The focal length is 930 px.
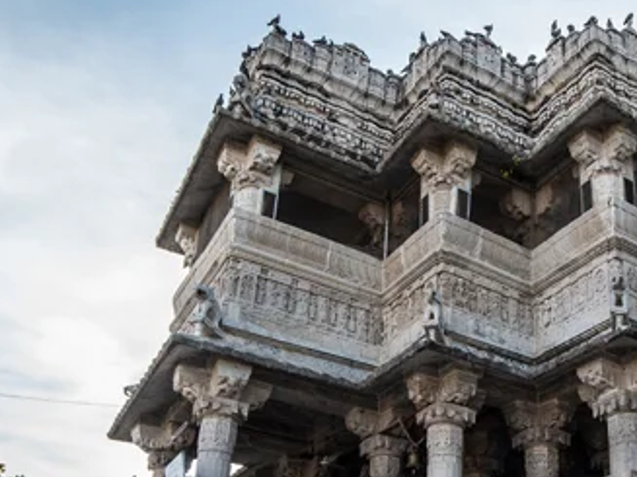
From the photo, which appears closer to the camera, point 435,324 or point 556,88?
point 435,324

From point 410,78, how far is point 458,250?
22.0 feet

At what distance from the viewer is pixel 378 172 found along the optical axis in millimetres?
17464

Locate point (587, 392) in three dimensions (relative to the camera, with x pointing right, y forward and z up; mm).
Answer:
(4026, 13510, -2318)

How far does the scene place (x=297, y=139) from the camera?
16.9 m

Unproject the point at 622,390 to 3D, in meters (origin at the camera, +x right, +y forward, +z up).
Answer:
(4.43, 13.06, -2.23)

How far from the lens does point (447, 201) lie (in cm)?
1613

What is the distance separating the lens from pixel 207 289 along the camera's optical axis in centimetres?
1453

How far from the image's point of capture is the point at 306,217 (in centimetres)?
1964

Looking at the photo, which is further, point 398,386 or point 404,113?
point 404,113

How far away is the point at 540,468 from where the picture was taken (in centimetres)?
1417

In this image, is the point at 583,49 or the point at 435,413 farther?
the point at 583,49

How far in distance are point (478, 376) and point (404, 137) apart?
496 cm

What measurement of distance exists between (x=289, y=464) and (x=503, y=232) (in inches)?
247

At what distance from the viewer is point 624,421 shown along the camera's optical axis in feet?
42.3

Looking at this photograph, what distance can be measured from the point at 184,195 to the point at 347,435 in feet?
18.5

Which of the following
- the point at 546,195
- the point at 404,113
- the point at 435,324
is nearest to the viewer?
the point at 435,324

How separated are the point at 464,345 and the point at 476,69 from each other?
24.9ft

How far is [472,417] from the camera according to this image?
13937 millimetres

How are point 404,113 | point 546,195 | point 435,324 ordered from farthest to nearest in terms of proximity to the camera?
point 404,113 > point 546,195 > point 435,324

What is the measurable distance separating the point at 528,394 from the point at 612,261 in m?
2.53

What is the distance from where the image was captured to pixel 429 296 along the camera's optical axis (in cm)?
1479

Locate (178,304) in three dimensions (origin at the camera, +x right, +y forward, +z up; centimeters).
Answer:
(-247, 1782, -122)
